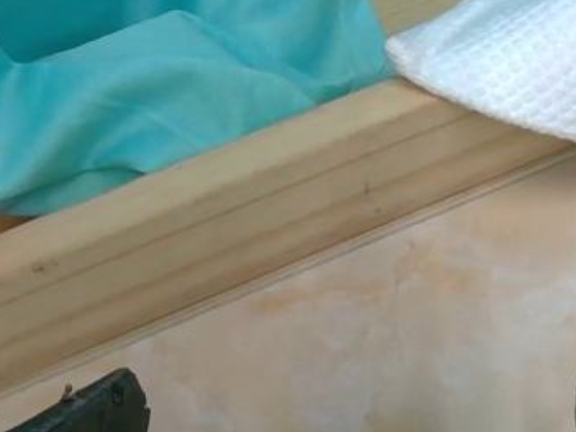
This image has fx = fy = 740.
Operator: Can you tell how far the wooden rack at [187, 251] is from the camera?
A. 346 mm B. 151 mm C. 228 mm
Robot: C.
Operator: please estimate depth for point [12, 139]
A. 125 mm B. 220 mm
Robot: B.
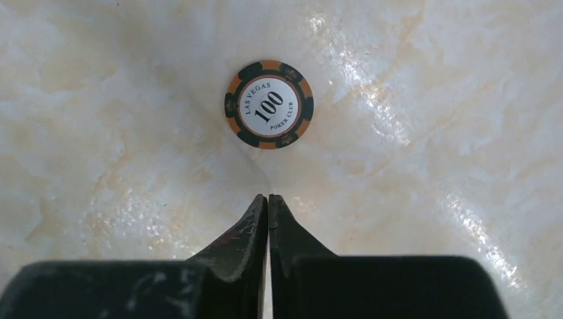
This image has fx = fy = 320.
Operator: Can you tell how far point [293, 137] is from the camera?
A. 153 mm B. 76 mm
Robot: A.
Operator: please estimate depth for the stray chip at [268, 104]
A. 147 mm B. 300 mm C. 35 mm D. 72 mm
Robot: A.
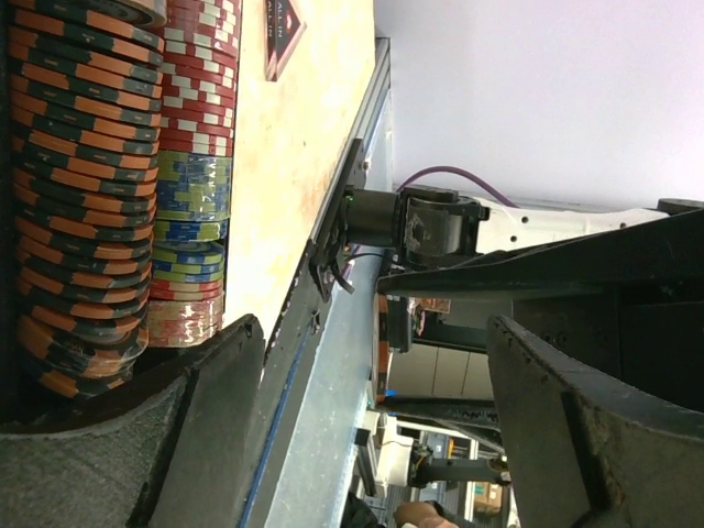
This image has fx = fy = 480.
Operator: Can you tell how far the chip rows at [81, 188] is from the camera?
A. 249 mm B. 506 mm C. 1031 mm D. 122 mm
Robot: D.
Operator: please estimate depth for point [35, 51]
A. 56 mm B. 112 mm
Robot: B.
